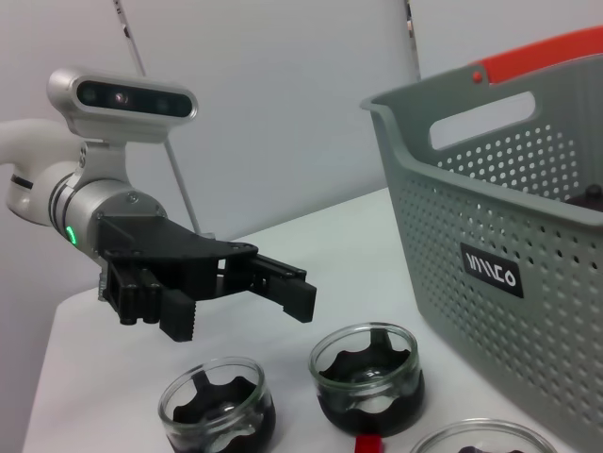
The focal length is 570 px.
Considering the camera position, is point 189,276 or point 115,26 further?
point 115,26

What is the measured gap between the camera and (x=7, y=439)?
0.820 m

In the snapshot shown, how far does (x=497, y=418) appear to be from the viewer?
1.209 ft

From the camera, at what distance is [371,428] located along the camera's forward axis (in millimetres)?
367

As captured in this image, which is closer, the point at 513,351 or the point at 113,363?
the point at 513,351

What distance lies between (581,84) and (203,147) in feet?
1.537

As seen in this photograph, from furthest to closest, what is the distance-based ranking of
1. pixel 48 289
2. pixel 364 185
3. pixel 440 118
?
pixel 364 185 → pixel 48 289 → pixel 440 118

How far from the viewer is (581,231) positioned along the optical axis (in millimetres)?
254

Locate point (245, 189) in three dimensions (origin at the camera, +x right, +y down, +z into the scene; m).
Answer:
(-0.088, -0.056, 0.814)

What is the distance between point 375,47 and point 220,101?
0.235 m

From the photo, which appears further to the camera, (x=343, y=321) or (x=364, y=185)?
(x=364, y=185)

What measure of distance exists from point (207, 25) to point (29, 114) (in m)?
0.246

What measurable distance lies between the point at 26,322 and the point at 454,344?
60.1 centimetres

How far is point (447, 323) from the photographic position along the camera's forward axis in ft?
1.410

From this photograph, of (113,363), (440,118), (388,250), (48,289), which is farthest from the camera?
(48,289)

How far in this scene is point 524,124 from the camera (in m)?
0.518

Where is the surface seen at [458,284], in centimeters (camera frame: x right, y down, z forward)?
(10.2, 3.8, 38.6)

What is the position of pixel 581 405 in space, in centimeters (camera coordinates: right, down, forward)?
(14.1, 9.1, 29.6)

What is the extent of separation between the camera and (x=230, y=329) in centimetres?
57.1

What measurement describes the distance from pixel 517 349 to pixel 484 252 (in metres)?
0.060

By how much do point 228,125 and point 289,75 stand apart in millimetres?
110

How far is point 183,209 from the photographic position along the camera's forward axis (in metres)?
0.796

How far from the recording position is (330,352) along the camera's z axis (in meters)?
0.416
